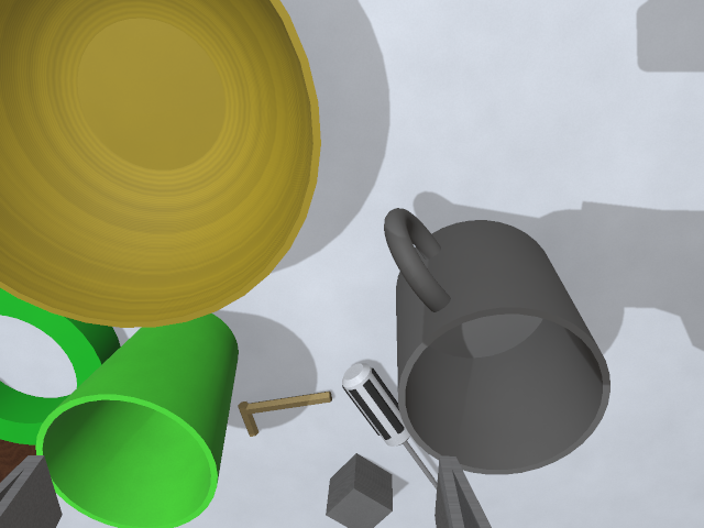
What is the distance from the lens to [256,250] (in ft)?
0.875

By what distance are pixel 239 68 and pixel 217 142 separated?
3.8 cm

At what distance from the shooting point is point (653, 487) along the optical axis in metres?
0.381

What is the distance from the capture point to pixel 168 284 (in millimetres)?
281

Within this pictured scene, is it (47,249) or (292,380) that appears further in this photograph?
(292,380)

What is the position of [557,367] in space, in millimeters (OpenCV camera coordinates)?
(101, 51, 293)

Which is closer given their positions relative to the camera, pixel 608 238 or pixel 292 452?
pixel 608 238

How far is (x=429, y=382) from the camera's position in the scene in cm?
30.5

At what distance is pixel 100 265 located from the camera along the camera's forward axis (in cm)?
28.6

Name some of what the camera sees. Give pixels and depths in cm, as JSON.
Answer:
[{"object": "cup", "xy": [140, 443], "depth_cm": 32.0}, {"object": "screwdriver", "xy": [380, 408], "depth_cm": 34.1}, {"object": "hex key", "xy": [277, 406], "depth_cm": 36.1}, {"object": "block", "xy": [360, 494], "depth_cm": 35.7}, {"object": "bowl", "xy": [151, 154], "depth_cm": 29.7}, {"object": "mug", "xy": [491, 364], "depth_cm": 33.2}]

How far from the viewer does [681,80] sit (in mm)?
272

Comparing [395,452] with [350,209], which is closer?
[350,209]

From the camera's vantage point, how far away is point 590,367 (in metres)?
0.257

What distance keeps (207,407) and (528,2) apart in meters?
0.233

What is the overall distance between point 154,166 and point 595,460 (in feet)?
1.037

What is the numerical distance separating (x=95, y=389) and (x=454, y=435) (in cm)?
16.3

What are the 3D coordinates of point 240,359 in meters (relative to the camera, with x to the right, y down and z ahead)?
(-0.067, 0.057, 0.355)

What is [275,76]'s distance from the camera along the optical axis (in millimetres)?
258
